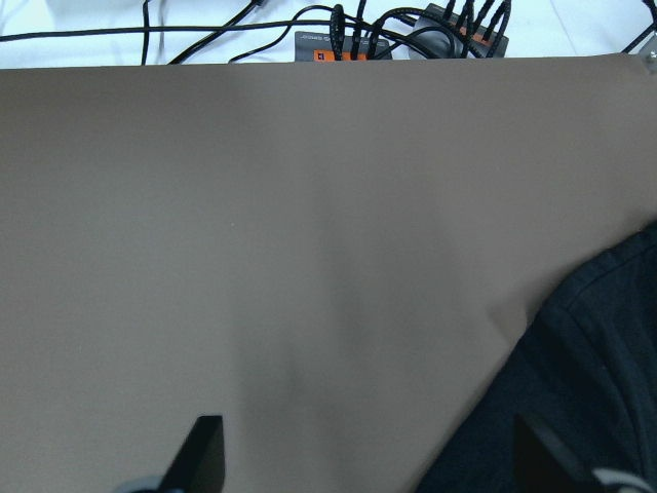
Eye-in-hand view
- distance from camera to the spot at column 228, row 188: 32.5 cm.
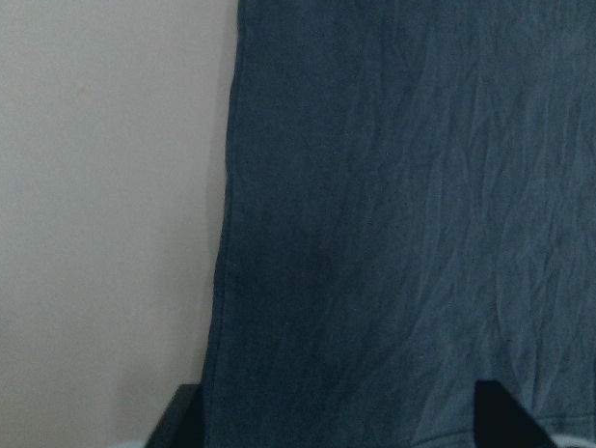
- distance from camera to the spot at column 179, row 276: 20.8 cm.
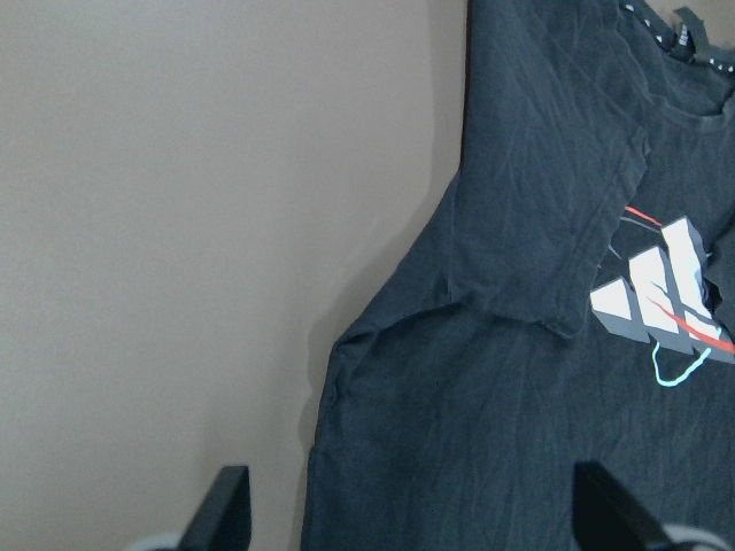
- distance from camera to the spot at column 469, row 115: 31.7 cm.
